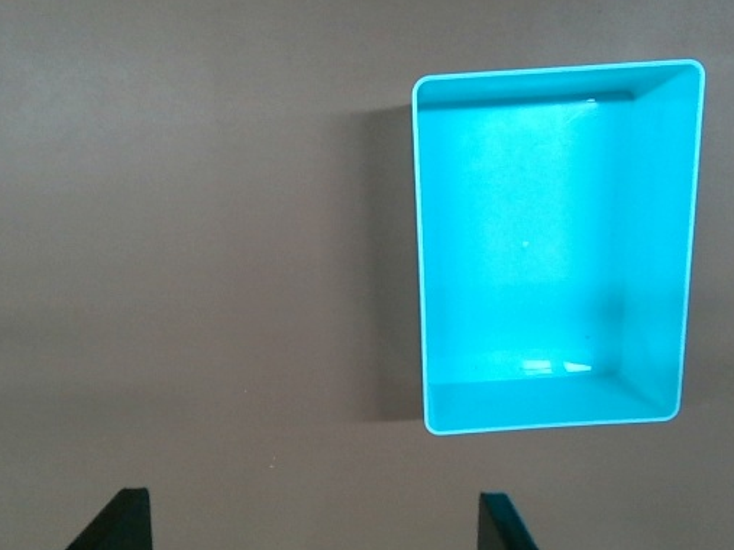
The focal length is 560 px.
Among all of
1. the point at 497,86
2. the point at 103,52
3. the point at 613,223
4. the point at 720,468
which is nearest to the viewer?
the point at 497,86

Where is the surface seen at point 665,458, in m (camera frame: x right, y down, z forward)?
(0.347, 0.213, 0.643)

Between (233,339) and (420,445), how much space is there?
243 millimetres

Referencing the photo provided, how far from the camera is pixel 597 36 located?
22.03 inches

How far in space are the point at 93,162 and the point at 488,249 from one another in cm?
41.8

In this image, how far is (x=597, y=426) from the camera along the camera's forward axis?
24.95 inches

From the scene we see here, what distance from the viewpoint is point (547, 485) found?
0.646 m

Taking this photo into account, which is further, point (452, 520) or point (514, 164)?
point (452, 520)

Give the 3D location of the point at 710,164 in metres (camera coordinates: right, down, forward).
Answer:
(0.353, -0.114, 0.584)

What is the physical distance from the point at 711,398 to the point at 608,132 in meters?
0.324

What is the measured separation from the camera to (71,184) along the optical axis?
573mm

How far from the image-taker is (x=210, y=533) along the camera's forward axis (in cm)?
64.8

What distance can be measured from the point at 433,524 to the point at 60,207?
21.55 inches

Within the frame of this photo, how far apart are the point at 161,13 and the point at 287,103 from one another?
0.146 meters

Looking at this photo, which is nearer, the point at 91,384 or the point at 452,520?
the point at 91,384

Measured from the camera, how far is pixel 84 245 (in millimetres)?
585

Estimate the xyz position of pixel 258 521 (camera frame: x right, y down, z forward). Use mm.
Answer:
(-129, 293, 647)

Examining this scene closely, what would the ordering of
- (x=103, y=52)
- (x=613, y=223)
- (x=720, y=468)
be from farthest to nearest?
(x=720, y=468) → (x=613, y=223) → (x=103, y=52)

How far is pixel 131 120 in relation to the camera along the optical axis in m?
0.564

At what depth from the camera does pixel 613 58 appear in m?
0.564

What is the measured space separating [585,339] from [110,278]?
0.519m

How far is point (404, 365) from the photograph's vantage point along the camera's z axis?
0.617 m
